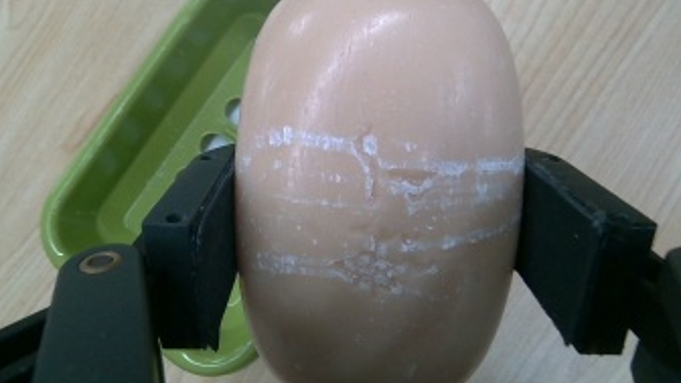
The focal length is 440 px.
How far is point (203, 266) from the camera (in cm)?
7.0
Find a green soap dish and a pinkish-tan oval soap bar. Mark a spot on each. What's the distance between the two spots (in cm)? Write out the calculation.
Green soap dish: at (169, 120), depth ~ 17.3 cm
Pinkish-tan oval soap bar: at (380, 148), depth ~ 6.7 cm
Gap across the image ~ 7.2 cm
Depth gap = 17.3 - 6.7 = 10.6 cm
Total distance = sqrt(gap across the image**2 + depth gap**2) = sqrt(7.2**2 + 10.6**2) = 12.8 cm
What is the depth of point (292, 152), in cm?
6.8
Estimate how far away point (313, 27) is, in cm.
7.1
